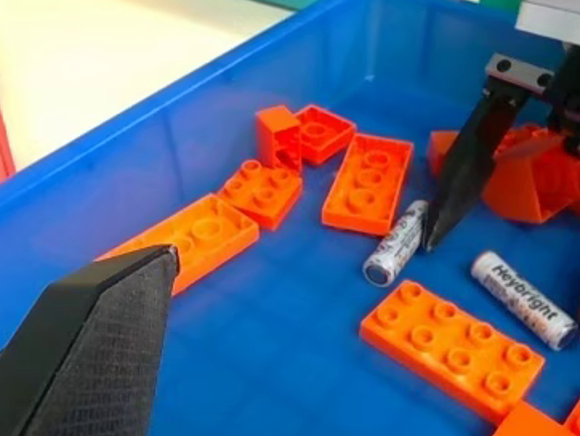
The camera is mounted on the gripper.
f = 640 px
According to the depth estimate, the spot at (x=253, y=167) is thirty centimetres from the camera.
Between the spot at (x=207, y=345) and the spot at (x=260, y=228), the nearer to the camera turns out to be the spot at (x=207, y=345).
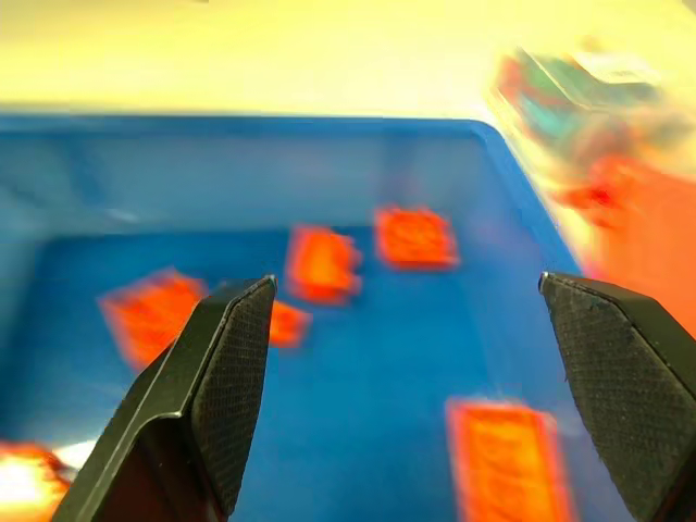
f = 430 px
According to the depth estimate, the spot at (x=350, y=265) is twenty-two centimetres from the camera.
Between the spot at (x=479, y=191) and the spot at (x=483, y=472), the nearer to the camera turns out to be the spot at (x=483, y=472).
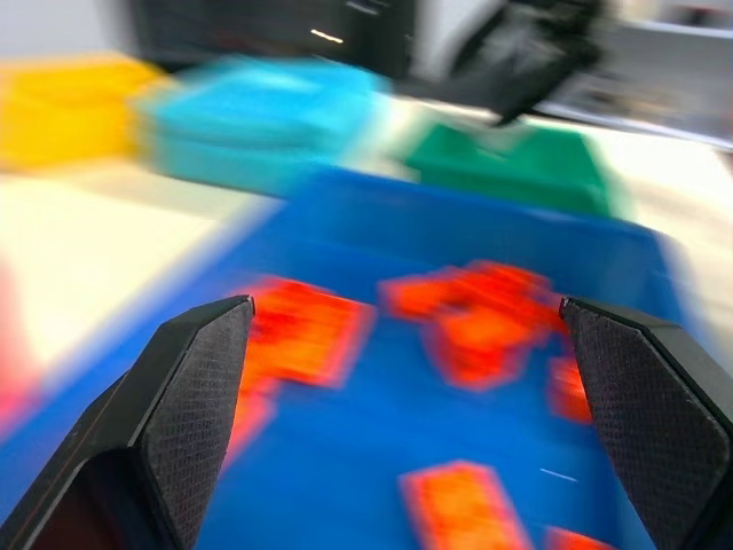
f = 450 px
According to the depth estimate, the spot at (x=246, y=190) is forty-three centimetres from the camera.
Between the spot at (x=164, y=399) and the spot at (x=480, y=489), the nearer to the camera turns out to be the spot at (x=164, y=399).
